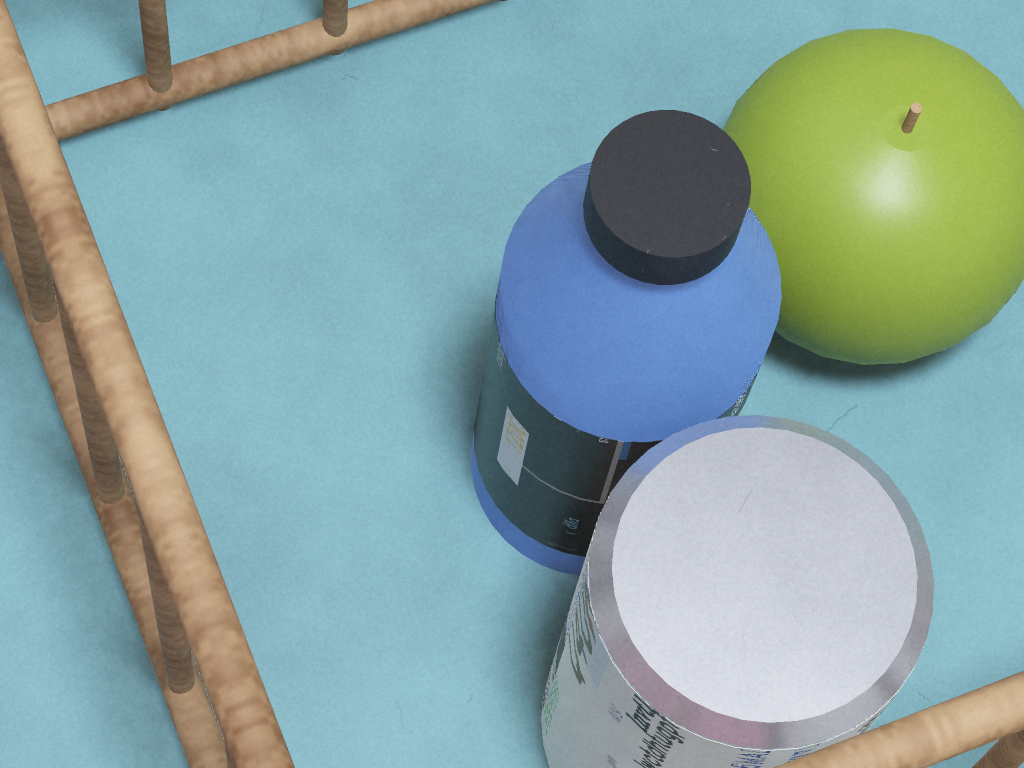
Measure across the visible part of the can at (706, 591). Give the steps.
Physical span: about 6.9 cm
Opposite edges: (575, 591), (933, 591)
Apparent span = 933 - 575 = 358 px
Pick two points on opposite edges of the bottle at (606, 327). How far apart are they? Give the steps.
Physical span: about 5.4 cm
Opposite edges: (511, 232), (701, 422)
Apparent span = sqrt((701 - 511)^2 + (422 - 232)^2) = 269 px
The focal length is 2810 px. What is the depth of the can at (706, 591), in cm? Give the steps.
Distance = focal length * physical span / apparent span = 2810 * 6.9 / 358 = 54.2 cm
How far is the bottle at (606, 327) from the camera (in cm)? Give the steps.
Distance = focal length * physical span / apparent span = 2810 * 5.4 / 269 = 56.4 cm
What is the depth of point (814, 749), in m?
0.528
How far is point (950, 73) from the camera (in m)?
0.631
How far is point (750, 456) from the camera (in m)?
0.537
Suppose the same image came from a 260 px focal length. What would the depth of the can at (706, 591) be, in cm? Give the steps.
Distance = focal length * physical span / apparent span = 260 * 6.9 / 358 = 5.0 cm
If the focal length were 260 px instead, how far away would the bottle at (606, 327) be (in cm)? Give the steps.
Distance = focal length * physical span / apparent span = 260 * 5.4 / 269 = 5.2 cm
